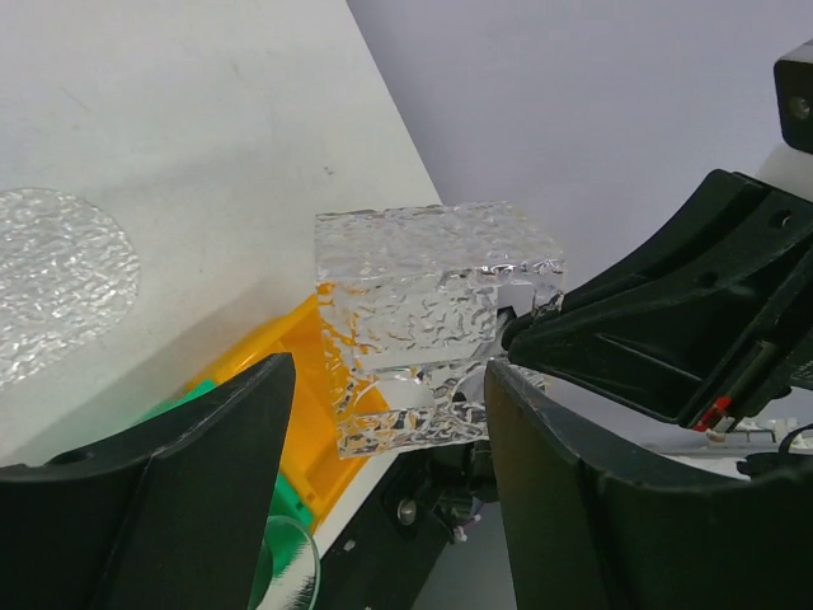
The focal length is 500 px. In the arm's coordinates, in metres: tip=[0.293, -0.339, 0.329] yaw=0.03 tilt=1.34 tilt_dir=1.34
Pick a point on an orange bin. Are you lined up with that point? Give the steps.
Orange bin: at (314, 467)
Where the gripper would land if lowered vertically: (71, 430)
Offset right in the picture: about 0.213 m
Offset up in the picture: about -0.015 m
Picture right, in the arm's axes = (cos(yaw), sin(yaw)) = (cos(0.03), sin(0.03)) = (1.000, 0.030)
Picture up, in the arm's axes = (-sin(yaw), cos(yaw)) = (-0.030, 1.000)
Move = offset right * picture right + offset up * picture up = 0.213 * (1.000, 0.030) + (-0.015) * (-0.030, 1.000) = (0.213, -0.009) m
New position = tip + move = (0.293, -0.339) + (0.213, -0.009) = (0.506, -0.348) m
Distance to move = sqrt(0.213^2 + (-0.009)^2) = 0.213 m
Lined up (within 0.02 m)? 0.213 >= 0.02, so no
